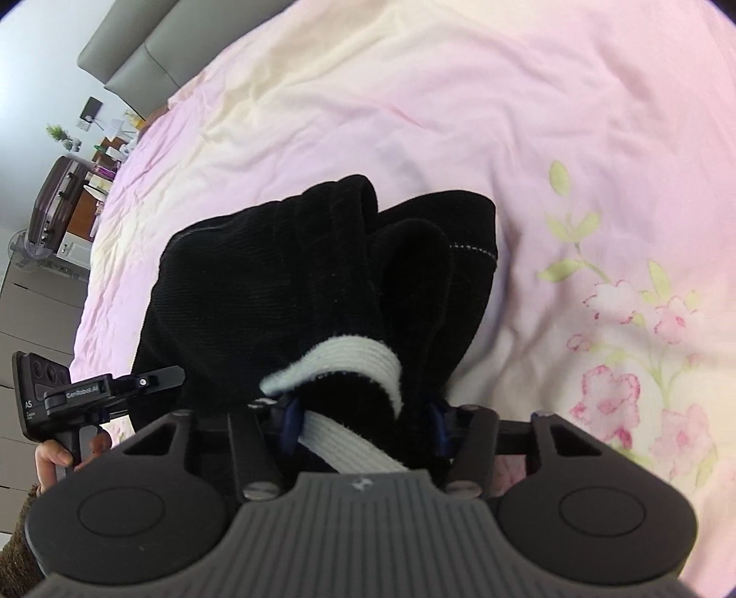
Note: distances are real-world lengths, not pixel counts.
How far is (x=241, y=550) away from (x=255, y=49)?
545 mm

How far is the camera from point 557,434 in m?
0.076

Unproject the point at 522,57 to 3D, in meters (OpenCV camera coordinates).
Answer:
(0.122, -0.198, 0.195)

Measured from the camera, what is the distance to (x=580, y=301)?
0.462ft

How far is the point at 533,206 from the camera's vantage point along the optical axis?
0.176 m

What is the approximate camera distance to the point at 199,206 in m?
0.418

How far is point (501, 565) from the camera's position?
0.120 feet

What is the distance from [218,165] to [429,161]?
0.320m

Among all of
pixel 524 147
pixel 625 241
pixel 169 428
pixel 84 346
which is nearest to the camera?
pixel 169 428

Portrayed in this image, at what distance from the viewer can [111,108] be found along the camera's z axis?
103.3 centimetres

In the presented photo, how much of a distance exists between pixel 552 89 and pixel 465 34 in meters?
0.117

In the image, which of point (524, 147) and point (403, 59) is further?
point (403, 59)

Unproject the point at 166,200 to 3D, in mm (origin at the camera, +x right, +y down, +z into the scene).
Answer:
(-348, -189, 504)

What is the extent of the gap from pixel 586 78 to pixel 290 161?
28.5cm

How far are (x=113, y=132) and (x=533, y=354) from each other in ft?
5.852

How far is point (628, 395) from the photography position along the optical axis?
0.115 m

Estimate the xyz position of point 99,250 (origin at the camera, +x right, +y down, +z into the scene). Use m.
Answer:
(-0.703, -0.153, 0.691)

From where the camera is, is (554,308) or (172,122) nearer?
(554,308)

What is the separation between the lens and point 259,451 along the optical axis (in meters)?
0.069

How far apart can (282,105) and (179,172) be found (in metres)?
0.280

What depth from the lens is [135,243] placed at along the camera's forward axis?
561 mm

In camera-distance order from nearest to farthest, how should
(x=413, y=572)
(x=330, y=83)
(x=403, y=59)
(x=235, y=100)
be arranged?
(x=413, y=572)
(x=403, y=59)
(x=330, y=83)
(x=235, y=100)

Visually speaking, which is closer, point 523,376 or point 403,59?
point 523,376
